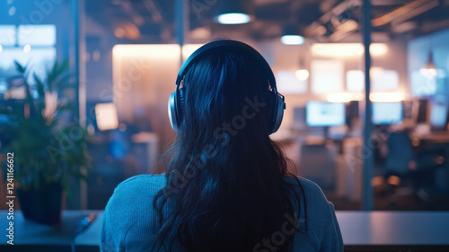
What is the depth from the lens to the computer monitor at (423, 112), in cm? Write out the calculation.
Edges: (423, 99), (421, 122)
Physical span across the line of sight ≈ 31.6 cm
Span in the image = √((423 − 421)² + (122 − 99)²) = 23 px
Focal length ≈ 370 px
Depth = focal length × physical span ÷ span in the image = 370 × 31.6 ÷ 23 = 508.3 cm
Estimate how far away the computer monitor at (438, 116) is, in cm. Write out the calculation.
Edges: (438, 103), (438, 127)
Physical span across the line of sight ≈ 31.8 cm
Span in the image = 127 − 103 = 24 px
Depth = focal length × physical span ÷ span in the image = 370 × 31.8 ÷ 24 = 490.2 cm
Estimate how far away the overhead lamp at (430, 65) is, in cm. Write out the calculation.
Edges: (431, 52), (420, 73)
Physical span across the line of sight ≈ 30.4 cm
Span in the image = √((431 − 420)² + (73 − 52)²) = 24 px
Depth = focal length × physical span ÷ span in the image = 370 × 30.4 ÷ 24 = 468.7 cm
